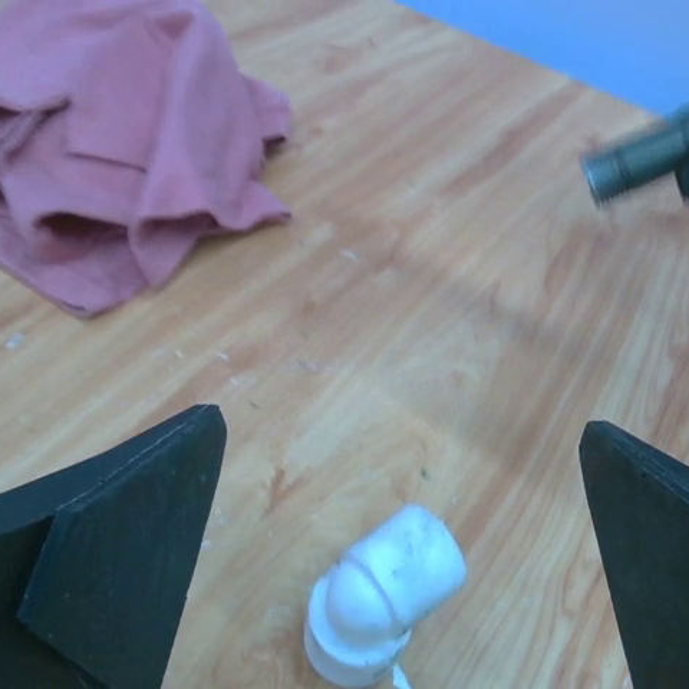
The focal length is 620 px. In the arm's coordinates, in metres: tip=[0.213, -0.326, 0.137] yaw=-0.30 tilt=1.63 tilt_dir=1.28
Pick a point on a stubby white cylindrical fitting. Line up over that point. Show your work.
Stubby white cylindrical fitting: pixel (385, 589)
Spot straight below the gripper: (371, 549)
Offset right in the picture ≈ 0.005 m
Offset up in the picture ≈ -0.012 m
Picture right, in the arm's axes = (cos(yaw), sin(yaw)) = (cos(-0.30), sin(-0.30)) = (0.955, -0.296)
Picture up, in the arm's axes = (-sin(yaw), cos(yaw)) = (0.296, 0.955)
Move = offset right × picture right + offset up × picture up = 0.005 × (0.955, -0.296) + (-0.012) × (0.296, 0.955) = (0.001, -0.013) m
New position = tip + move = (0.213, -0.326) + (0.001, -0.013) = (0.214, -0.339) m
Length of the move = √(0.001² + (-0.013)²) = 0.013 m
Lined up before the move (within 0.02 m)? 0.013 < 0.02, so yes
